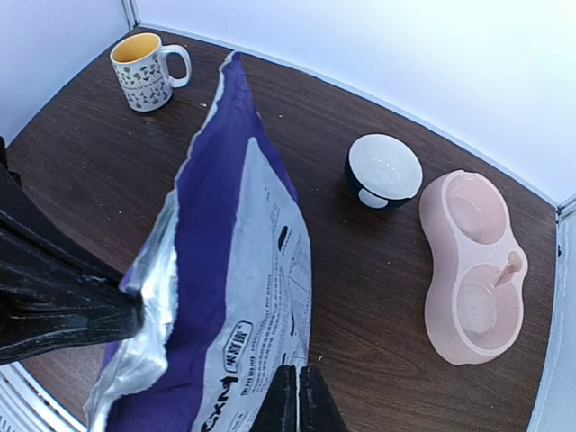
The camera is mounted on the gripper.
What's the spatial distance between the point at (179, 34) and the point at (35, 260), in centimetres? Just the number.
73.3
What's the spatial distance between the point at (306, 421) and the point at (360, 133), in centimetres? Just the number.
50.4
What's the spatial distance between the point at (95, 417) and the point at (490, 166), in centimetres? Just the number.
67.2
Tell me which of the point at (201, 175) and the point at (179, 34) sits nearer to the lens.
point at (201, 175)
